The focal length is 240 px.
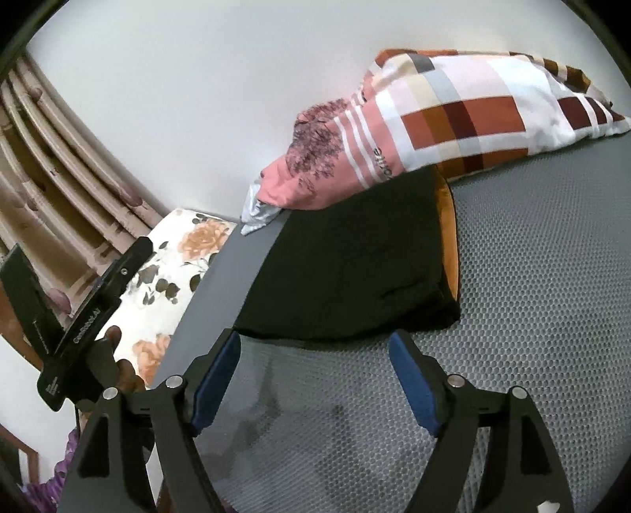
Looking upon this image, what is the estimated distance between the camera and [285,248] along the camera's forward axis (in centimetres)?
37.9

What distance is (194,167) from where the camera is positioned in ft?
2.240

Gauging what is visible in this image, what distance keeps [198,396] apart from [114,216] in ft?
3.509

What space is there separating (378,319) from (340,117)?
299 mm

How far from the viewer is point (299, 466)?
181 mm

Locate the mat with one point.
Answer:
(532, 296)

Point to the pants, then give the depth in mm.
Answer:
[347,268], 262 mm

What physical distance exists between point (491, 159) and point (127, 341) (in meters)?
0.888

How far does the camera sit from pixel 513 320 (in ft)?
0.505

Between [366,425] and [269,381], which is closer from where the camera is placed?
[366,425]

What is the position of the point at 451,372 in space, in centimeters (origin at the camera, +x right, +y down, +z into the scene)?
(11.4, 8.7, 16.6)

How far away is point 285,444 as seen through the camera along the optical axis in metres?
0.208

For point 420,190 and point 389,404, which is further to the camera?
point 420,190

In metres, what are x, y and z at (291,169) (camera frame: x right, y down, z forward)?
(-0.046, -0.190, 0.446)

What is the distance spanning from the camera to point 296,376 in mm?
260

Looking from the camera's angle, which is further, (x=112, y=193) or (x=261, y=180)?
(x=112, y=193)

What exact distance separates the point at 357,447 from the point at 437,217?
0.220 m

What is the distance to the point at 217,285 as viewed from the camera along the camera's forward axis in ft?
1.779

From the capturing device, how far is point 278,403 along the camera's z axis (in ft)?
0.813
